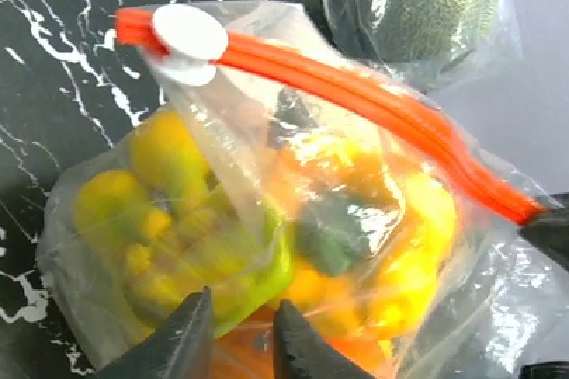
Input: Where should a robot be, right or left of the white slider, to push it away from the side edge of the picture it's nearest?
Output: left
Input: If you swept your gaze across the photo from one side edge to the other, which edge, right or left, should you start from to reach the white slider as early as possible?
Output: left
